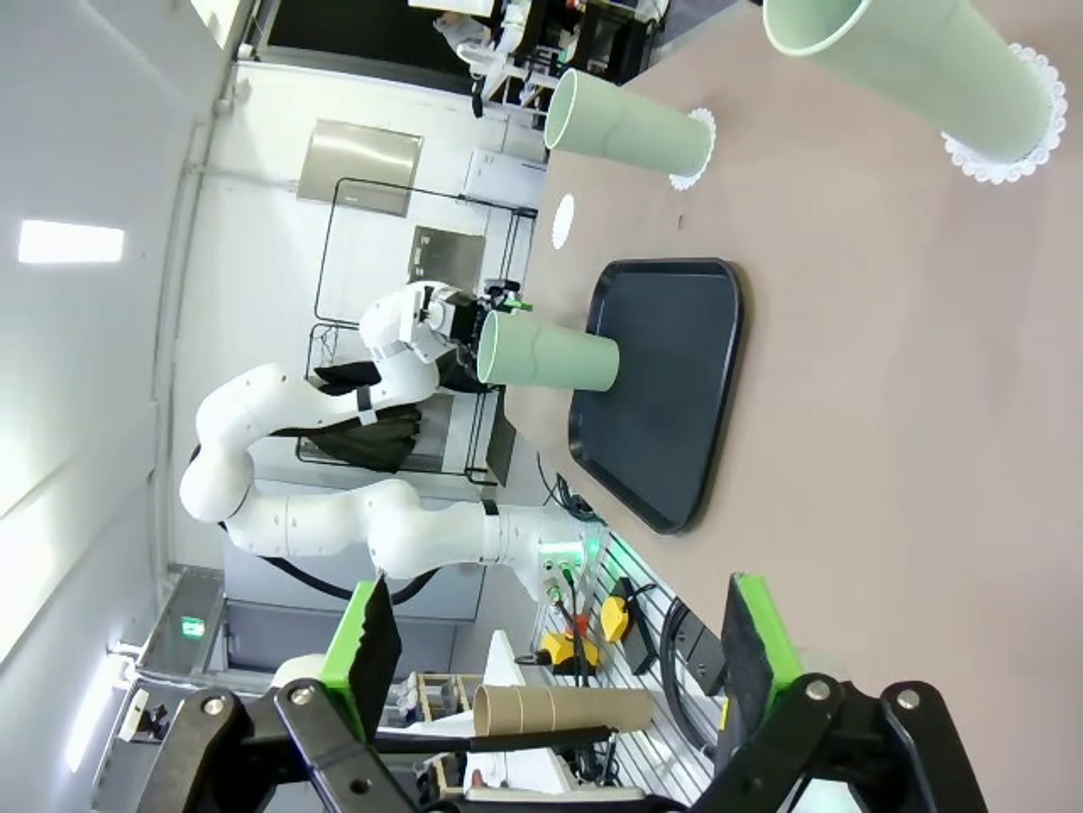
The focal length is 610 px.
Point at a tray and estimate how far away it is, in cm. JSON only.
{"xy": [645, 436], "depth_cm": 65.4}
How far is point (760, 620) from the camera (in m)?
0.11
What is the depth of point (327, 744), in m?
0.09
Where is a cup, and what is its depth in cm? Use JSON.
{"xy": [528, 351], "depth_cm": 68.5}
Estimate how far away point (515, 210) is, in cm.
424.9
